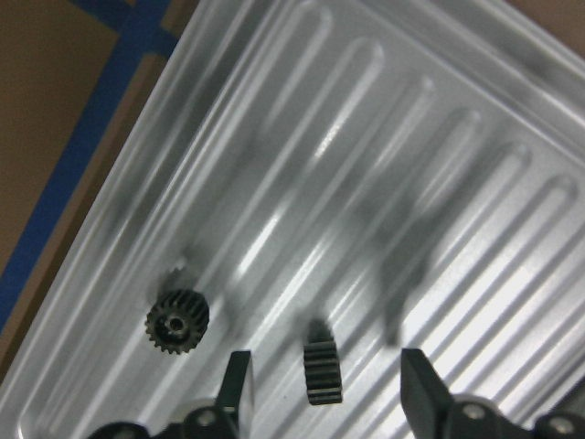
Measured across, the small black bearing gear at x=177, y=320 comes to 21 mm.
